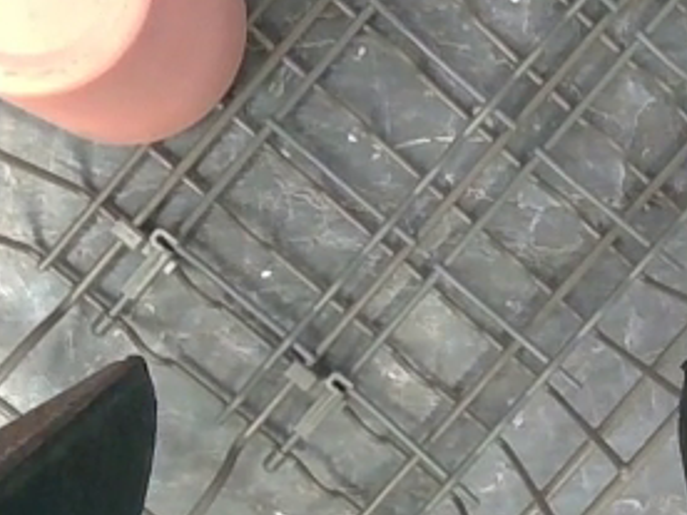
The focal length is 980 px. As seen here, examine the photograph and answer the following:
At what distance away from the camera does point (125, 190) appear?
0.37 m

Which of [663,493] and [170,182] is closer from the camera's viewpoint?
[170,182]

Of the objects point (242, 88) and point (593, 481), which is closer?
point (242, 88)

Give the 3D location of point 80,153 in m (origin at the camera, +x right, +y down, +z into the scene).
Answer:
(-0.097, -0.039, 0.372)

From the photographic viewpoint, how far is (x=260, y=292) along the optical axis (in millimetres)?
380

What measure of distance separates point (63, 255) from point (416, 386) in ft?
0.48

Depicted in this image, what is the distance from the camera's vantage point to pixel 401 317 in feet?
1.25

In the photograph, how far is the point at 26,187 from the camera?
0.37m

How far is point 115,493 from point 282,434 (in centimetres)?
25.9

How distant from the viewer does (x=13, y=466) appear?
0.10m

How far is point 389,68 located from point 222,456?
0.17 metres

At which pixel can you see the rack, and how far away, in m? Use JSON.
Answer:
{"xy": [626, 157], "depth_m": 0.376}

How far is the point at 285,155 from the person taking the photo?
36.9 cm

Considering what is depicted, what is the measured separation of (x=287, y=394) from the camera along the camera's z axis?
1.270 feet

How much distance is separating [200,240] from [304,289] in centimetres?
4.4

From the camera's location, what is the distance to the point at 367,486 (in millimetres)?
393

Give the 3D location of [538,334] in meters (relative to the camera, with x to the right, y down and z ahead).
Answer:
(0.079, 0.031, 0.385)
